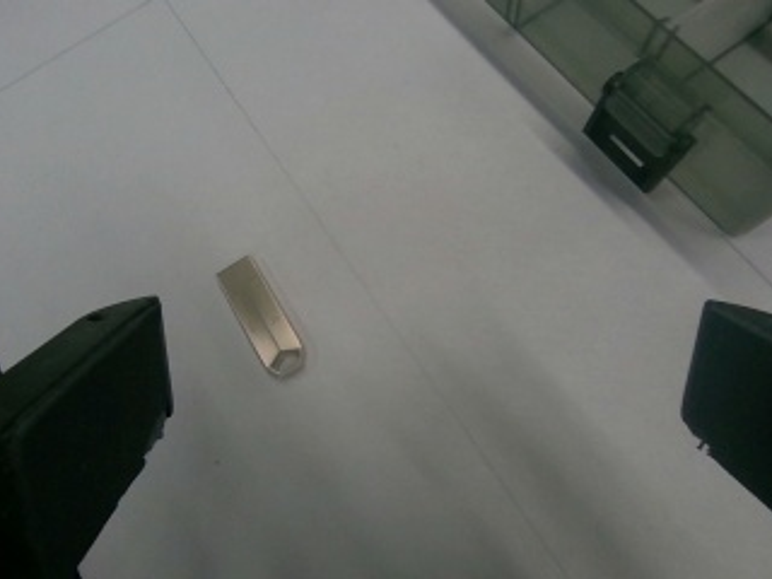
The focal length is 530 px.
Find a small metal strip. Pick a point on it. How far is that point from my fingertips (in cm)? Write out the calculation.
Where the fingertips would meet: at (417, 319), depth ≈ 11.2 cm
Small metal strip: at (254, 302), depth ≈ 15.6 cm
Forward = object depth − fingertip depth = 15.6 − 11.2 = 4.4 cm
Right of the fingertips ≈ -4.5 cm
Down from the fingertips ≈ -0.2 cm
Total distance = √(forward² + right² + down²) = √(4.4² + (-4.5)² + (-0.2)²) = 6.3 cm
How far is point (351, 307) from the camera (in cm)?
15.5
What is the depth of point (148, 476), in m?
0.148
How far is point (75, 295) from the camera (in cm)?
16.7
